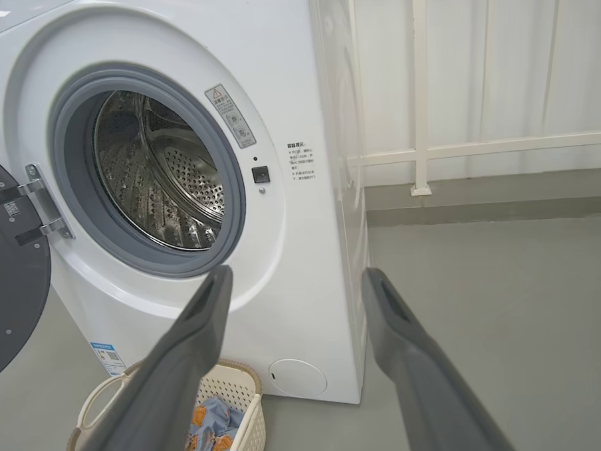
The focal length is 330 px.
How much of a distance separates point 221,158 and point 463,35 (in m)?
0.94

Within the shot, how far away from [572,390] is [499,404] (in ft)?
0.43

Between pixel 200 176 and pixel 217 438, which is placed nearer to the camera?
pixel 217 438

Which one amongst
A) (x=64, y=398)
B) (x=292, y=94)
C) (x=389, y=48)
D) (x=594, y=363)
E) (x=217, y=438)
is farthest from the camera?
(x=389, y=48)

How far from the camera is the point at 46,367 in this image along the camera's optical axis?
82.1cm

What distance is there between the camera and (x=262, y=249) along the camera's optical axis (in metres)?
0.48

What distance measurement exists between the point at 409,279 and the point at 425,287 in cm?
4.8

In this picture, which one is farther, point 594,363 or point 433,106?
point 433,106

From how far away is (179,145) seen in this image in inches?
30.07

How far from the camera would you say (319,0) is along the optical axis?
332mm

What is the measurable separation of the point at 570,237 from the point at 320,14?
3.394ft

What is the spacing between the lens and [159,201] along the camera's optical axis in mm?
789

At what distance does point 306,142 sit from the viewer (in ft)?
1.24

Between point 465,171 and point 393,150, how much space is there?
30.7 cm

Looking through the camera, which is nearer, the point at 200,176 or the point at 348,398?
the point at 348,398

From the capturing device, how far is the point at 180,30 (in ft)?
1.15

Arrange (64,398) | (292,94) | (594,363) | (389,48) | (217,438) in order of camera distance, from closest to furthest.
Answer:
(292,94) → (217,438) → (594,363) → (64,398) → (389,48)

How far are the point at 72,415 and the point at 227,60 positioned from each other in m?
0.79

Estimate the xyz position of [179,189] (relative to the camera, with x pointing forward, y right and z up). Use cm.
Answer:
(82.9, -31.4, 9.2)

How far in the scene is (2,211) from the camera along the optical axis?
0.47 metres

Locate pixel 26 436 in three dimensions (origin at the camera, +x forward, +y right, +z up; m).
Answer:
(0.636, -0.577, -0.446)

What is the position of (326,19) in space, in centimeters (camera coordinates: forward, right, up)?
(35.8, 2.8, 22.8)

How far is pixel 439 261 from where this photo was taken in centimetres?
97.8
